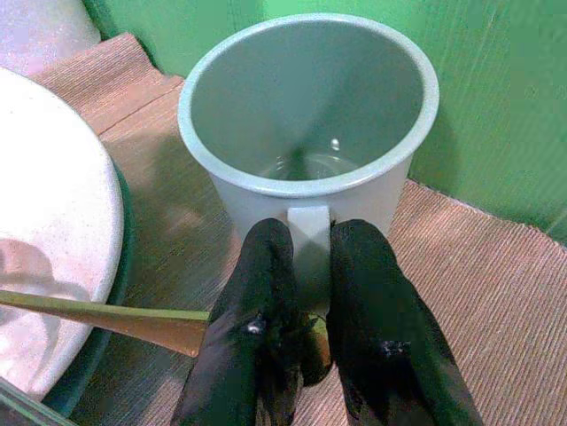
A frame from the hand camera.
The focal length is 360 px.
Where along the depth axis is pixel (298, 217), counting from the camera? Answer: Around 0.095 m
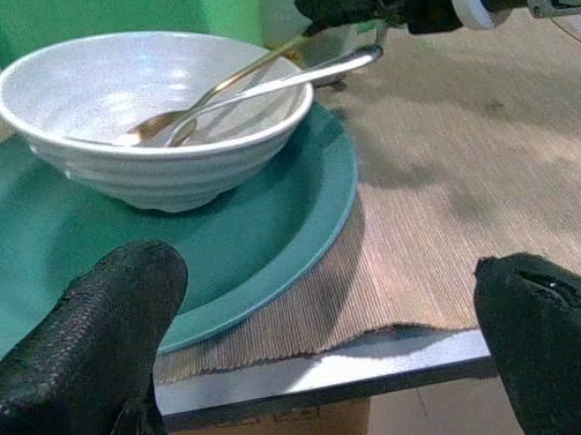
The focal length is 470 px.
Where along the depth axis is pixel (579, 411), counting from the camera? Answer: Around 0.068 m
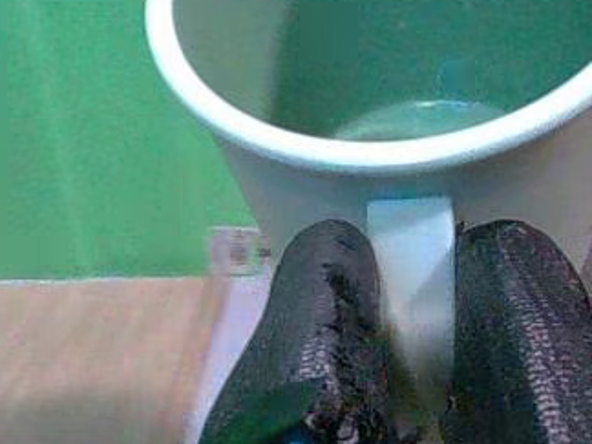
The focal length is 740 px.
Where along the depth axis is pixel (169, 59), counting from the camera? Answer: Around 0.104 m
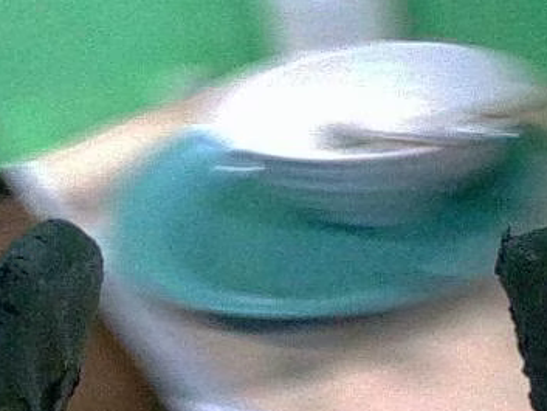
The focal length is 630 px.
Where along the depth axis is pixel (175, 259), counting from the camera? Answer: Around 0.305 m
